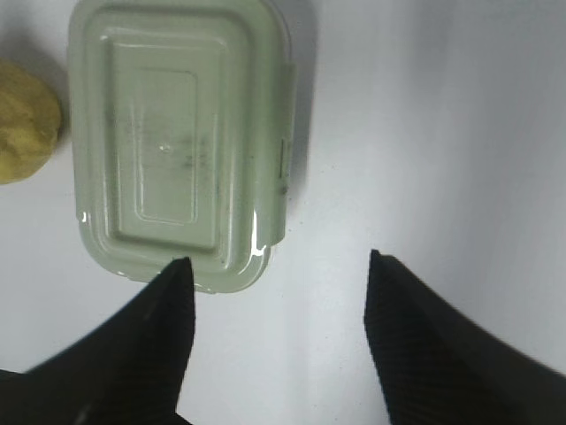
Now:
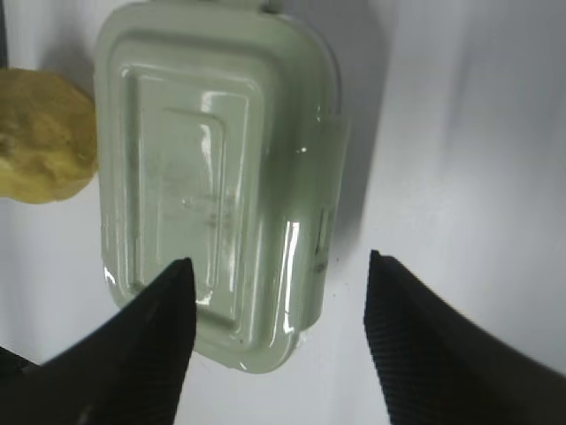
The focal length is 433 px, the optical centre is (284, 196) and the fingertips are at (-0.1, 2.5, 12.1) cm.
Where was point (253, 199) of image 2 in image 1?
[226, 138]
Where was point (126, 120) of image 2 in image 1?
[105, 83]
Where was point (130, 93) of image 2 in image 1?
[107, 58]
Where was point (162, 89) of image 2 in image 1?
[137, 52]
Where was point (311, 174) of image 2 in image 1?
[273, 112]
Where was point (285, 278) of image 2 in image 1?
[256, 203]
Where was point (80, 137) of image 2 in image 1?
[41, 115]
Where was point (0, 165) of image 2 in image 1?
out of view
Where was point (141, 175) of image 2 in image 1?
[119, 132]
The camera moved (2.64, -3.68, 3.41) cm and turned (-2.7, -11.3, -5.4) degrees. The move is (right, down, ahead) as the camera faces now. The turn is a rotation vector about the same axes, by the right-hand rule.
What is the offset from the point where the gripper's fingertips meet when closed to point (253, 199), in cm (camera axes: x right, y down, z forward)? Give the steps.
In image 1: (226, 138)
Lens distortion: small
Without the rotation = (226, 138) rotated by (2.7, 11.3, 5.4) degrees = (318, 116)
Disparity in y = 116 − 199 = -83 px
Pixels from centre = 116 − 196 = -80 px
Depth = (focal length × move down − pixels from centre × move ahead) / disparity = (433 × (-3.68) − (-80) × 3.41) / (-83) = (-1593.44 − (-272.8)) / (-83) = -1320.64 / (-83) = 15.9 cm
Right of the camera = (x − centre x) × depth / focal length = (253 − 284) × 15.9 / 433 = -1.1 cm
Down from the camera = (y − centre y) × depth / focal length = (199 − 196) × 15.9 / 433 = 0.1 cm
Offset = (right, down, depth) − fingertips = (-1.1, 0.1, 15.9) − (-0.1, 2.5, 12.1) = (-1.0, -2.4, 3.8) cm
Would the fingertips close on that exact spot? no
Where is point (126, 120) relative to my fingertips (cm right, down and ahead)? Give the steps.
In image 1: (105, 83)
Lens distortion: small
Without the rotation = (105, 83) rotated by (2.7, 11.3, 5.4) degrees = (208, 56)
Disparity in x = 208 − 126 = 82 px
Pixels from centre = 208 − 284 = -76 px
Depth = (focal length × move right − pixels from centre × move ahead) / disparity = (433 × 2.64 − (-76) × 3.41) / 82 = (1143.12 − (-259.16)) / 82 = 1402.28 / 82 = 17.1 cm
Right of the camera = (x − centre x) × depth / focal length = (126 − 284) × 17.1 / 433 = -6.2 cm
Down from the camera = (y − centre y) × depth / focal length = (120 − 196) × 17.1 / 433 = -3.0 cm
Offset = (right, down, depth) − fingertips = (-6.2, -3.0, 17.1) − (-0.1, 2.5, 12.1) = (-6.1, -5.5, 5.0) cm
Would the fingertips close on that exact spot? no
